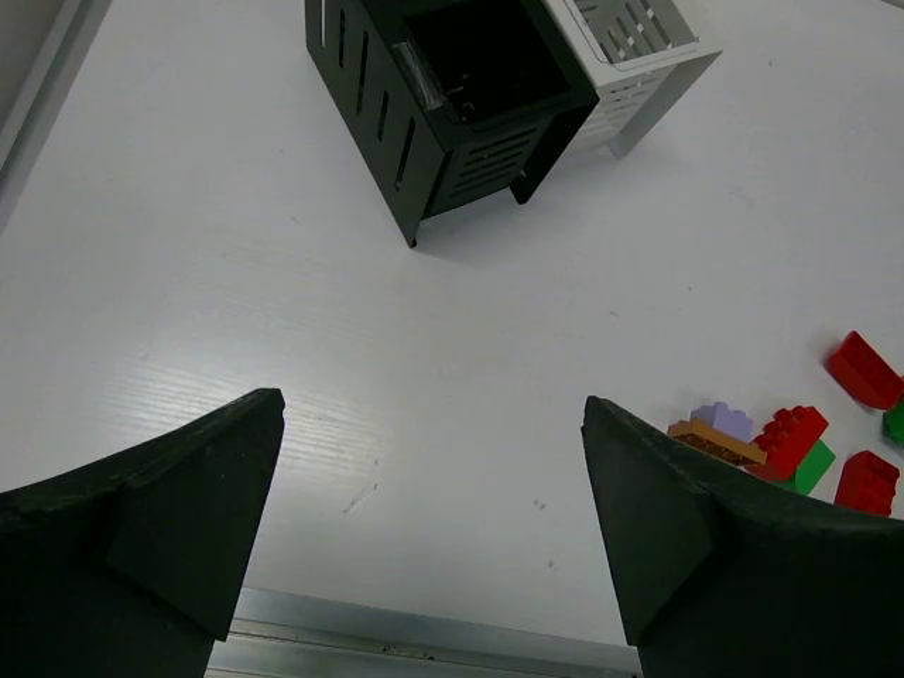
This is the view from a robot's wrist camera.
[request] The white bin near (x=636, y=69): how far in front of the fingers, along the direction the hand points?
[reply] 26.3 centimeters
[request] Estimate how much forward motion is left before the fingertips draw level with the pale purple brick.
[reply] 13.4 centimeters
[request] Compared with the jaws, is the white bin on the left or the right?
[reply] right
